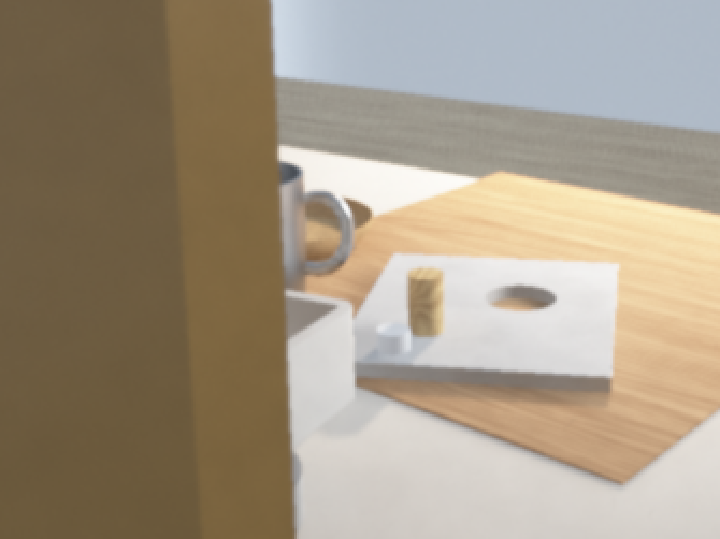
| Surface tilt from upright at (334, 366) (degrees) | 0 deg |
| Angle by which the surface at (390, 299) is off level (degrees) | 0 deg |
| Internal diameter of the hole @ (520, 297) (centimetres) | 5 centimetres |
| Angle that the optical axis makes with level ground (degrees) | 20 deg |
